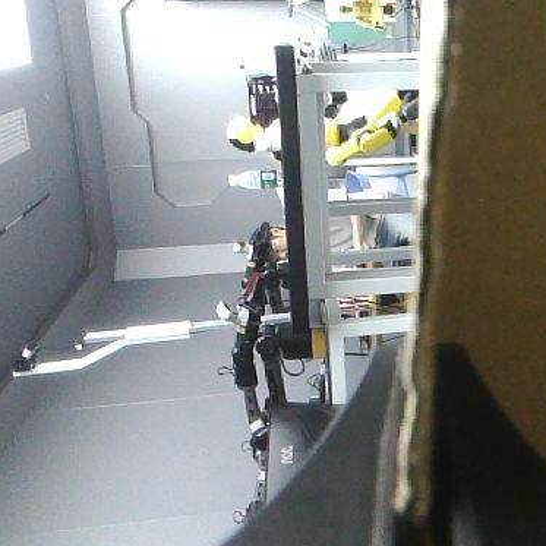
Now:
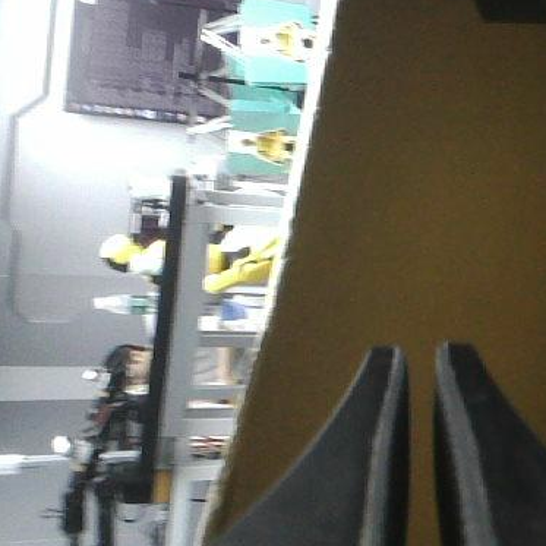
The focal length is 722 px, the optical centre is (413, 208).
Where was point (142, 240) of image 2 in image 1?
[262, 121]
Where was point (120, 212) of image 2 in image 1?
[239, 97]
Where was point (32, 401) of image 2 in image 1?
[191, 276]
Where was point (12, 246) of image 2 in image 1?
[146, 137]
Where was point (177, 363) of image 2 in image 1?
[312, 232]
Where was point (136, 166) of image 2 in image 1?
[244, 47]
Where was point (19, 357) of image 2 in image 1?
[173, 239]
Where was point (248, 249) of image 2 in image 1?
[363, 119]
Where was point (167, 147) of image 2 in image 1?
[269, 24]
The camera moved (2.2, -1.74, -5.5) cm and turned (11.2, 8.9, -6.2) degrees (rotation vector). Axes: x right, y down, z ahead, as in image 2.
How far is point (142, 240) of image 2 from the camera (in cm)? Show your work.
Same point in image 1: (262, 121)
Lens distortion: small
Corrected for the turn = (262, 121) rotated by (-11.2, -8.9, 6.2) degrees = (144, 239)
Parallax in x = 144 − 142 = 2 px, too small to triangulate
Depth ≈ 342.8 cm
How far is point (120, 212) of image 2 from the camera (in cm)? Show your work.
Same point in image 1: (239, 97)
Lens distortion: small
Corrected for the turn = (239, 97) rotated by (-11.2, -8.9, 6.2) degrees = (124, 212)
Parallax in x = 124 − 120 = 4 px, too small to triangulate
Depth ≈ 520.4 cm
